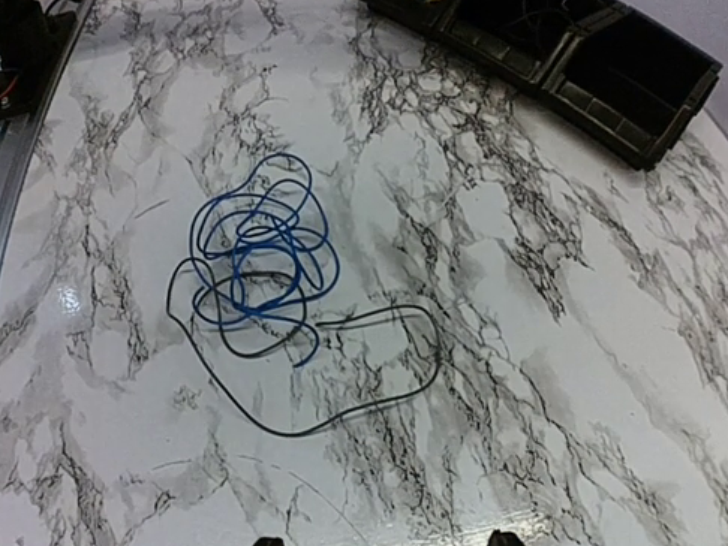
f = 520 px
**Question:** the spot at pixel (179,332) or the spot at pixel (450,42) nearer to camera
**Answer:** the spot at pixel (179,332)

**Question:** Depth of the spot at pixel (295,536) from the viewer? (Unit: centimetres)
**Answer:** 24 centimeters

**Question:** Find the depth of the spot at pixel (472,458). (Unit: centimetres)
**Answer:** 27 centimeters

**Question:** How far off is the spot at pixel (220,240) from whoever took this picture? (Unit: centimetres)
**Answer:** 34 centimeters

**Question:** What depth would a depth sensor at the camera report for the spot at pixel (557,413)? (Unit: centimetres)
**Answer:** 29 centimeters

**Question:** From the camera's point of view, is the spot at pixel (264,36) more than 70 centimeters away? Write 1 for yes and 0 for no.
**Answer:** 0

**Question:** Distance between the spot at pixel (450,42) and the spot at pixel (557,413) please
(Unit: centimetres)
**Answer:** 36 centimeters

